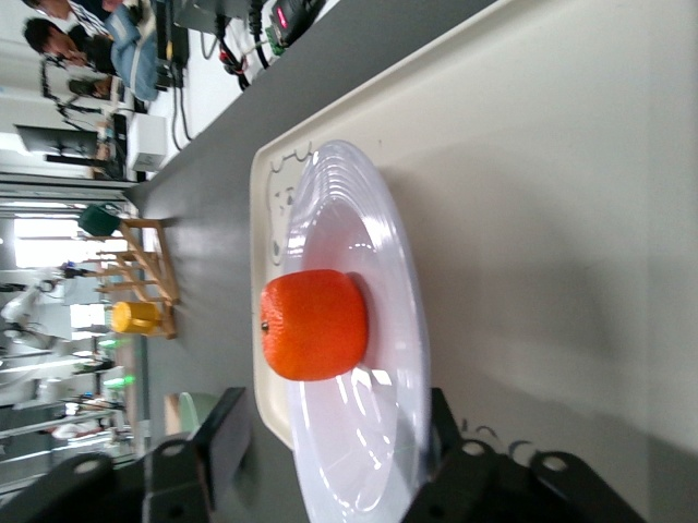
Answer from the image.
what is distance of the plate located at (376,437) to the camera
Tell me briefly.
About 22.5 cm from the camera.
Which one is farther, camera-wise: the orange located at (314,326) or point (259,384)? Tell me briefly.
Farther: point (259,384)
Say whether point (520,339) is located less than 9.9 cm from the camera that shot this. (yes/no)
no
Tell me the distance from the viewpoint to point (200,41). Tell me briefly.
About 69.3 cm from the camera.
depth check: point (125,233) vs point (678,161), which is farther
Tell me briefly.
My answer is point (125,233).
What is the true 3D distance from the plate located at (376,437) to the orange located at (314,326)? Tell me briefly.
roughly 7.0 cm
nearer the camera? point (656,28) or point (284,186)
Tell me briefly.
Point (656,28) is closest.
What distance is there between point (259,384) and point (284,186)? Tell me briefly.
Around 20.0 cm.
